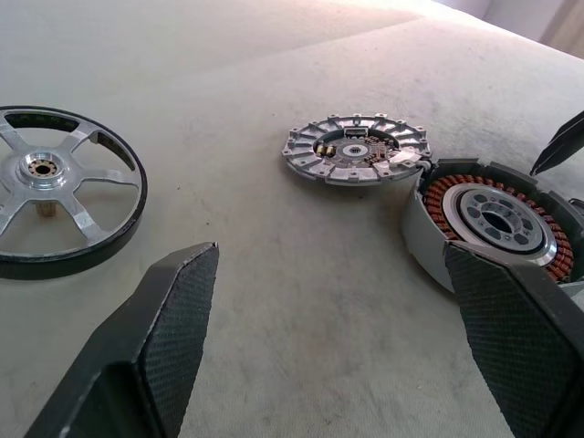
### distance from camera to pixel (283, 398)? (Unit: inches)
5.2

### Could you figure out which of pixel (115, 241) and pixel (280, 65) is farther away?
pixel (280, 65)

### Nearer to camera: pixel (466, 42), or pixel (411, 328)?
pixel (411, 328)

### Does the camera see pixel (387, 393) from a shorter distance than pixel (288, 139)?
yes

### how far is it pixel (115, 241) to pixel (283, 398)
(Unit: inches)
3.7

### Pixel (466, 42) is how far from pixel (411, 328)? (Unit: inches)
19.1

### What distance separates pixel (387, 393) from pixel (288, 139)? (Unit: inches)
6.6

